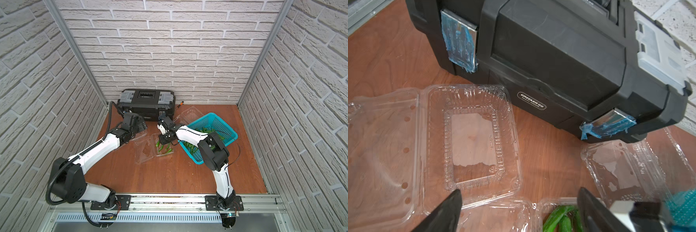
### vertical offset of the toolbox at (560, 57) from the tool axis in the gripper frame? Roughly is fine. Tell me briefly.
Just 8 cm up.

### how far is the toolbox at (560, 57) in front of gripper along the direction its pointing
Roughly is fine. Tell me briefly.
Roughly 11 cm ahead of the tips.

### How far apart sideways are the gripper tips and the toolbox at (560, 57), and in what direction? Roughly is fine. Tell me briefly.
4 cm to the right, approximately.

